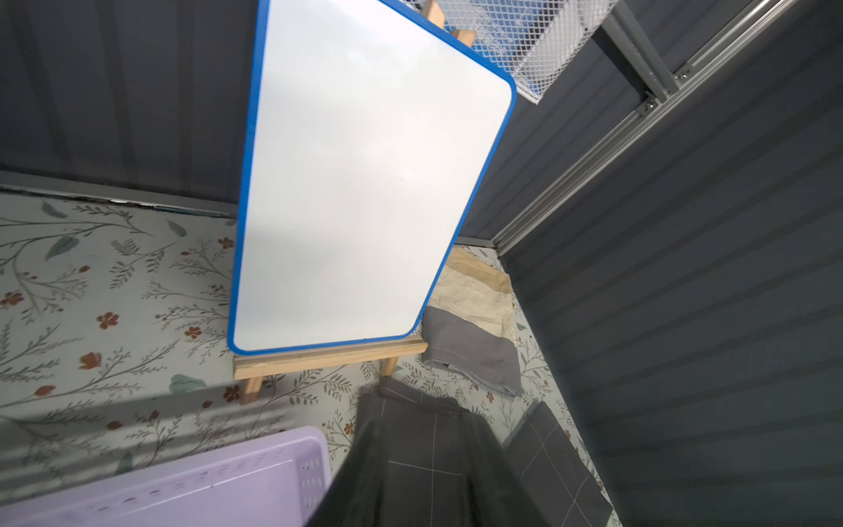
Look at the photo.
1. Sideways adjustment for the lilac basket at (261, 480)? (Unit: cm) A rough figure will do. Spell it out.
Sixteen centimetres left
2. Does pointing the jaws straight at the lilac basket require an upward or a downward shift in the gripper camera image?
Down
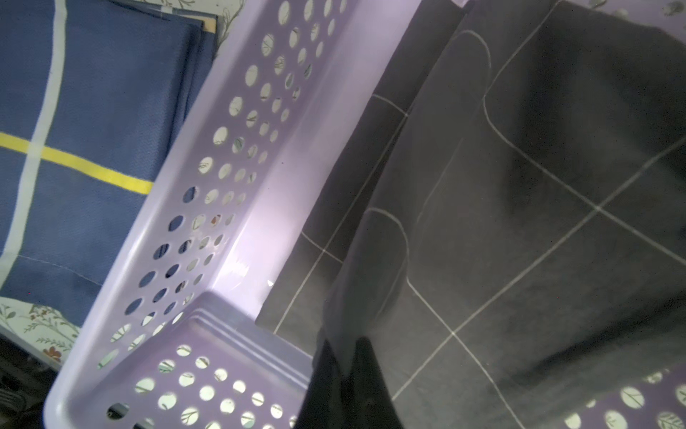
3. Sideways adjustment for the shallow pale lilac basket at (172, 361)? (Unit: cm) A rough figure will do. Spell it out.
Eleven centimetres left
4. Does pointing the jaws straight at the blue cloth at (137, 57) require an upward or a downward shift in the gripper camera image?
Up
